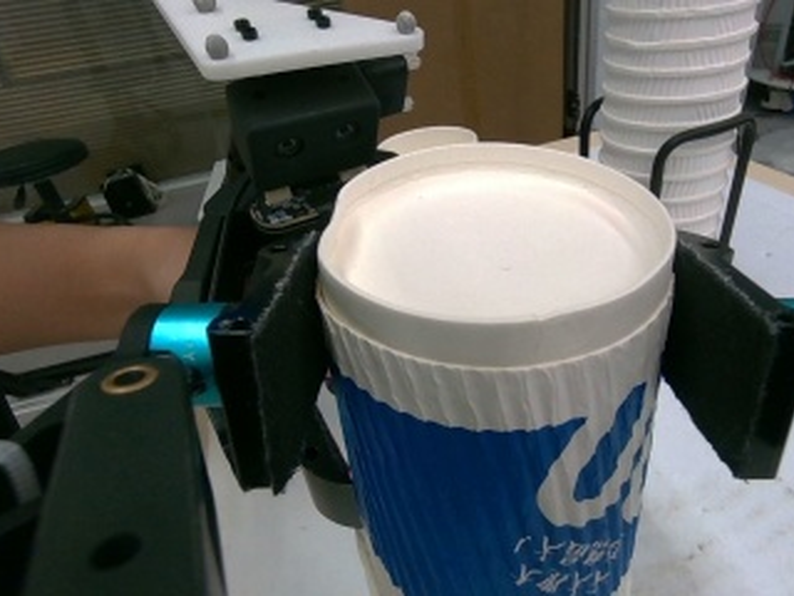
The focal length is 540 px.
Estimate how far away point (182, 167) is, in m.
2.460
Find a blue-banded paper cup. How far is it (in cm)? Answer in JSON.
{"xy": [495, 249], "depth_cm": 8.8}
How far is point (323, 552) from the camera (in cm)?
24.7
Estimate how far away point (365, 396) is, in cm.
8.5
